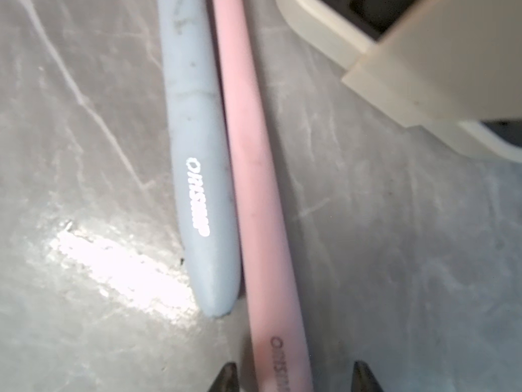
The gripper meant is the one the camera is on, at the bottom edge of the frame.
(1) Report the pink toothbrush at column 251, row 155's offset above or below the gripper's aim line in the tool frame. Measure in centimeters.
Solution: up by 5.6 cm
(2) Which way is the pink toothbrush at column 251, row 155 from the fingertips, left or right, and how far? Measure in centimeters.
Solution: left by 1.2 cm
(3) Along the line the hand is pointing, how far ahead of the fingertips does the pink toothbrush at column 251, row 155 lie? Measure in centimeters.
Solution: 1.9 cm
